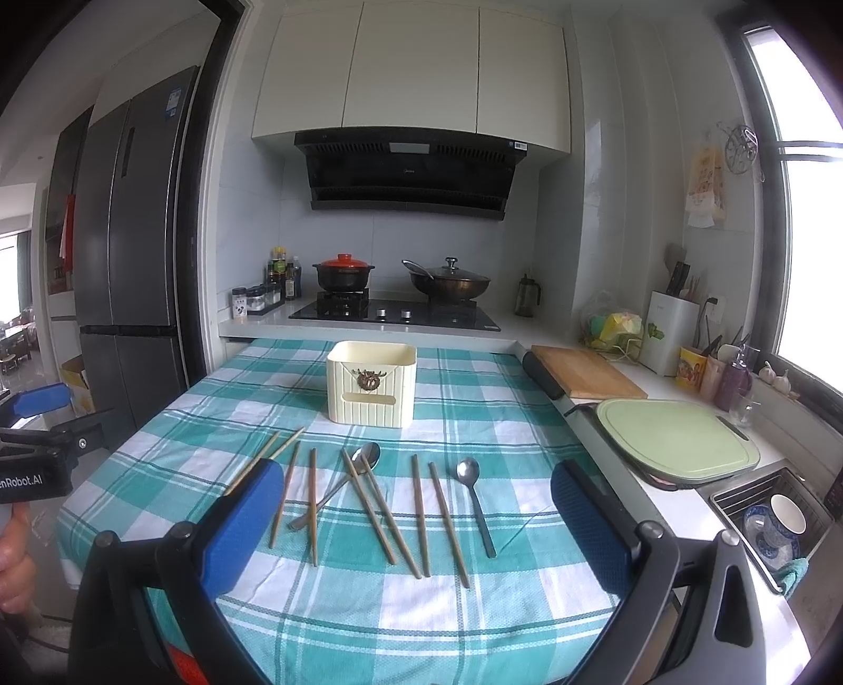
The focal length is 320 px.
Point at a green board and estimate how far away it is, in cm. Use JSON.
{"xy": [676, 440], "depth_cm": 43.6}
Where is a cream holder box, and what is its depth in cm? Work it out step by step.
Location: (372, 382)
Edge pixels: (327, 381), (414, 386)
Size in pixels = sqrt((414 - 327)**2 + (386 - 381)**2) = 87 px
Actual size ~ 15.7 cm
Depth = focal length * actual size / size in pixels = 320 * 15.7 / 87 = 57.7 cm
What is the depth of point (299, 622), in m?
0.224
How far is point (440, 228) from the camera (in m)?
1.435
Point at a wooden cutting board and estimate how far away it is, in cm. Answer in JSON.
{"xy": [586, 371], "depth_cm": 72.4}
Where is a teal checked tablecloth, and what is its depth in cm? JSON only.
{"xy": [370, 620], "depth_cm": 24.0}
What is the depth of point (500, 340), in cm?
101.5
